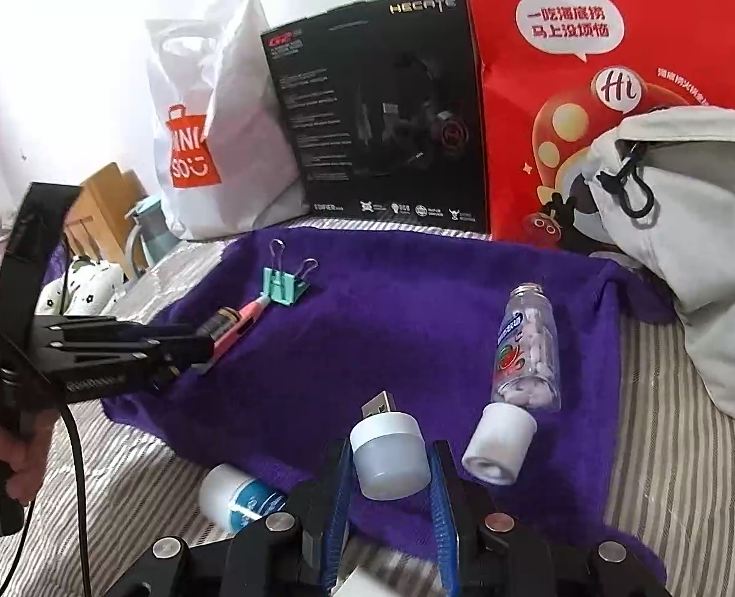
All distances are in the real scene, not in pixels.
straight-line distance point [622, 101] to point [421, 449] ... 0.253 meters
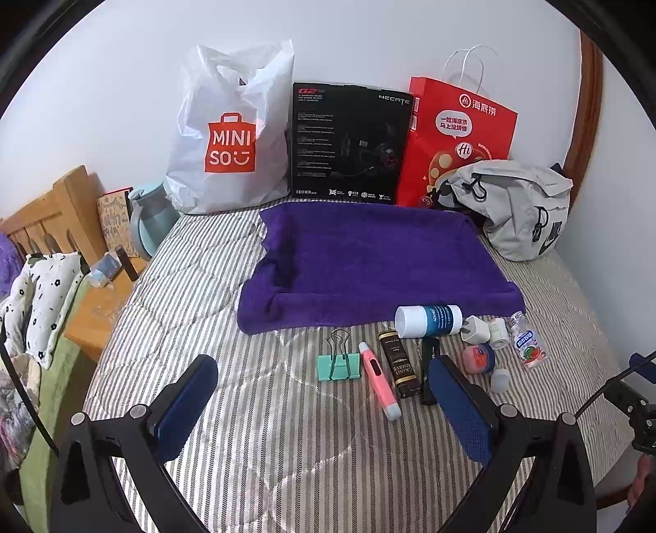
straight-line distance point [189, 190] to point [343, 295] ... 0.345 meters
